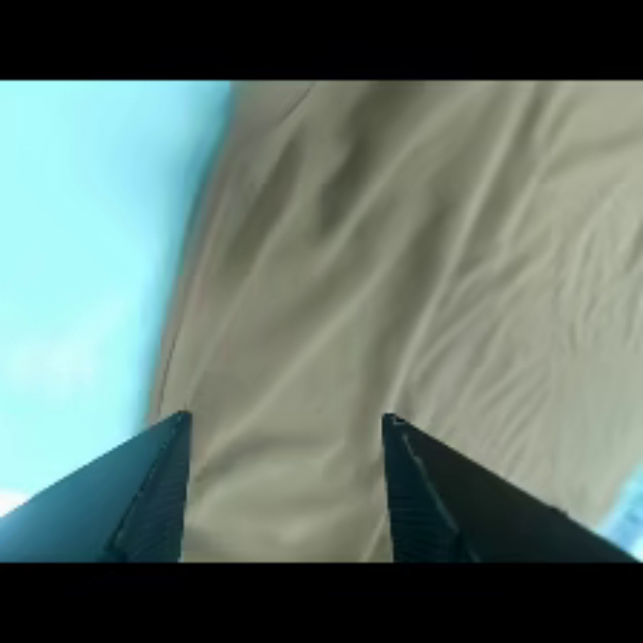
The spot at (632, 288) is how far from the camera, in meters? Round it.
0.53 m
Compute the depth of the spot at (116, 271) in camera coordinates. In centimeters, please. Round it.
24 cm
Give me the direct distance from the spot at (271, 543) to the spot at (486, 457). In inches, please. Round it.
8 in
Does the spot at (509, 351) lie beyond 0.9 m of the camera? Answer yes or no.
no
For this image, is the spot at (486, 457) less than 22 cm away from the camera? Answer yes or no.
no
